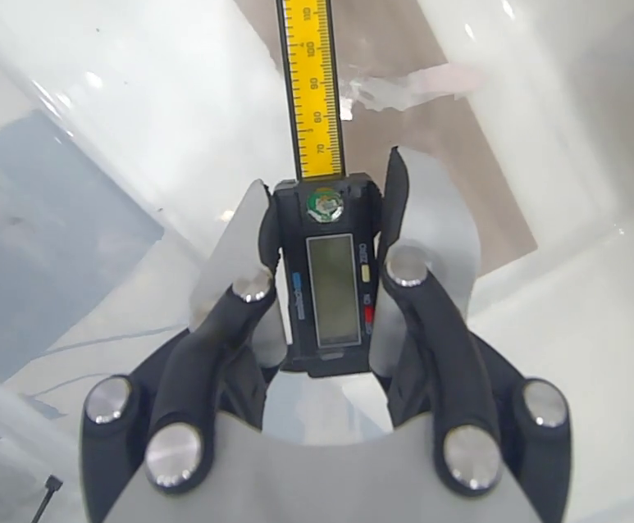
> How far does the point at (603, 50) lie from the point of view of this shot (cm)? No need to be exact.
~13 cm
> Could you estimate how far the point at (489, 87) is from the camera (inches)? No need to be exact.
~6 in
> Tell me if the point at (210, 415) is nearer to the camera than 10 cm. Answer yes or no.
yes
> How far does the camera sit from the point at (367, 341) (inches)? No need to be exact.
~5 in
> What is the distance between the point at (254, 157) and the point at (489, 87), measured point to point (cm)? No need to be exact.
~10 cm
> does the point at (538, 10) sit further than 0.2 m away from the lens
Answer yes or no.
no
